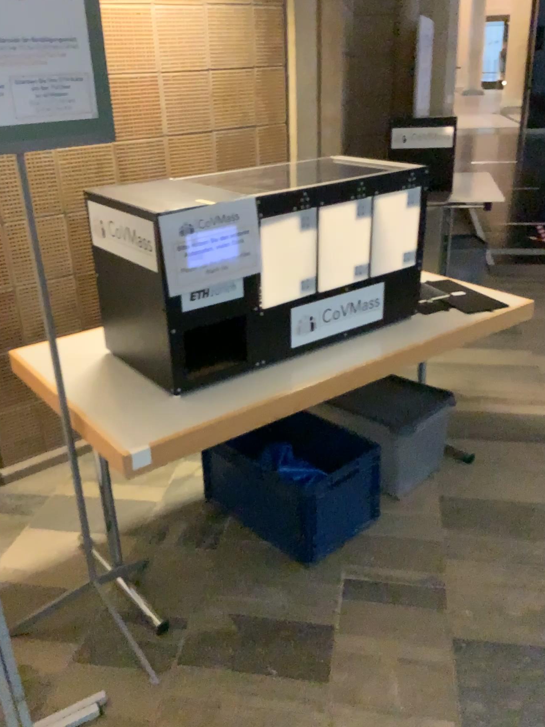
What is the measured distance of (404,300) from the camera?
2361 millimetres

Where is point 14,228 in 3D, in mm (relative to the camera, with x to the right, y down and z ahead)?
(-968, -507, 2505)

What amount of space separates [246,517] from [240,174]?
123 centimetres

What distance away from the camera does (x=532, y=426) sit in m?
3.10

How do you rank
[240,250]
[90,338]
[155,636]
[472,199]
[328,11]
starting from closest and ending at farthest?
[240,250] → [155,636] → [90,338] → [328,11] → [472,199]

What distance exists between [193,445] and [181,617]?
70cm

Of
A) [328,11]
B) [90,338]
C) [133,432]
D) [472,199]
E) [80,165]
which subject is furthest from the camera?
[472,199]

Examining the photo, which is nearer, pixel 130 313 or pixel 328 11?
pixel 130 313

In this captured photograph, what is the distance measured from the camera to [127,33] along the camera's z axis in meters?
2.63

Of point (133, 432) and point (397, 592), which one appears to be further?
point (397, 592)

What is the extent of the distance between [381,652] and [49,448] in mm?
1693

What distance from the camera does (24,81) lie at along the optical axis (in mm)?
1485

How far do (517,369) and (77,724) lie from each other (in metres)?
2.79

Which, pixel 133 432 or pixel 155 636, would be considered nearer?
pixel 133 432

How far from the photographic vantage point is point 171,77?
2.81 m

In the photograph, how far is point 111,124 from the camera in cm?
270

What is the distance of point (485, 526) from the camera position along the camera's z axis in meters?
2.46

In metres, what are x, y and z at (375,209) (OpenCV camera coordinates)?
(0.33, -0.49, 2.12)

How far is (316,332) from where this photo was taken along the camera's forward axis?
2121 millimetres

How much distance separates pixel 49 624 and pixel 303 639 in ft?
2.59

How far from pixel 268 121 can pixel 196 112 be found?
1.40 feet

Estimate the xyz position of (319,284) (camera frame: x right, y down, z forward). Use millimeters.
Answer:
(143, -241, 2069)

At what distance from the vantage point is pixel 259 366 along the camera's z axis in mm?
2037
